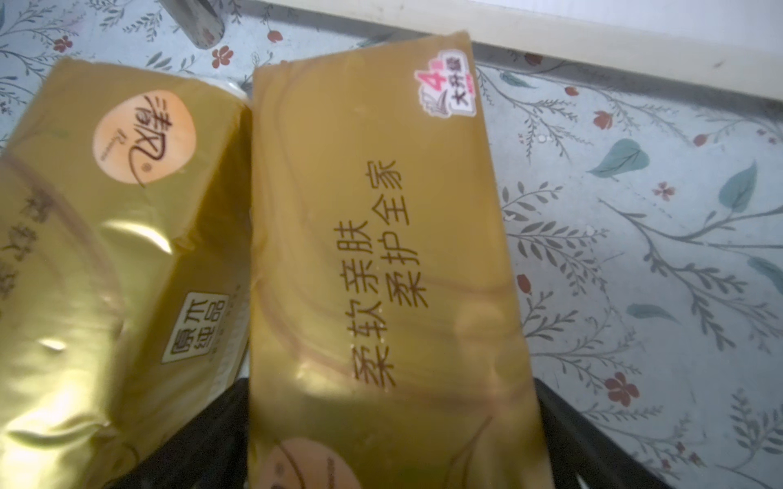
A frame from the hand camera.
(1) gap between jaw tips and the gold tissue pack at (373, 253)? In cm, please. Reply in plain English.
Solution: Looks like 5.0 cm.
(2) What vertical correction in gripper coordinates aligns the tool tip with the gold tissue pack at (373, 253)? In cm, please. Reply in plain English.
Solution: You'd move 4.9 cm up.
